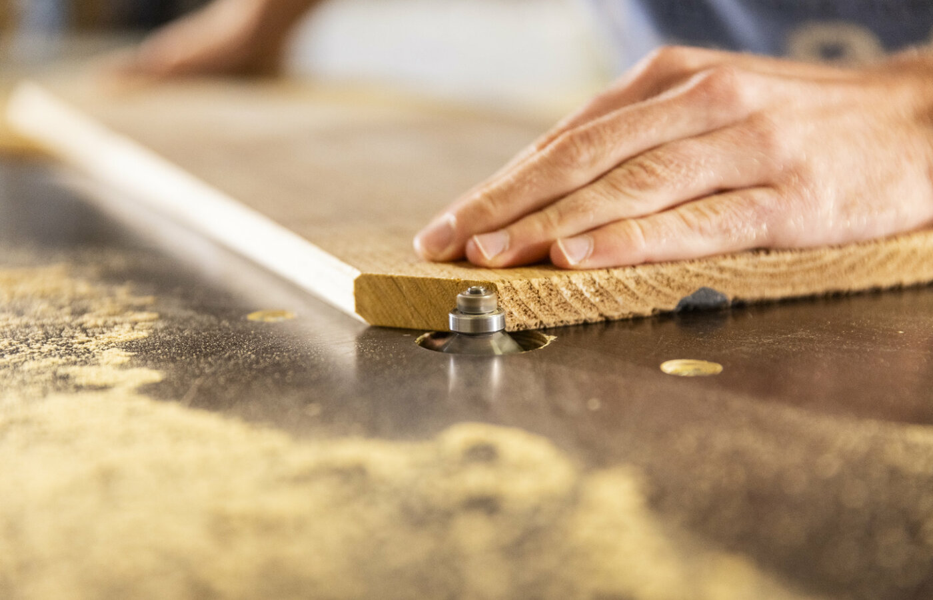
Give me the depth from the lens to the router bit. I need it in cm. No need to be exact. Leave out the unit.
31

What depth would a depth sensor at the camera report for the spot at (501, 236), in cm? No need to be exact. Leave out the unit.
34

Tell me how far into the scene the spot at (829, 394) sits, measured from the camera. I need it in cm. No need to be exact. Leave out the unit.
29

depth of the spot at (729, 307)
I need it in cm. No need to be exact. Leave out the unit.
35

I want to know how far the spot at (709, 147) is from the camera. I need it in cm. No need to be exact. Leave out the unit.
35

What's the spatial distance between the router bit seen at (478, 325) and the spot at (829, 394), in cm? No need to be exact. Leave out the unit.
8

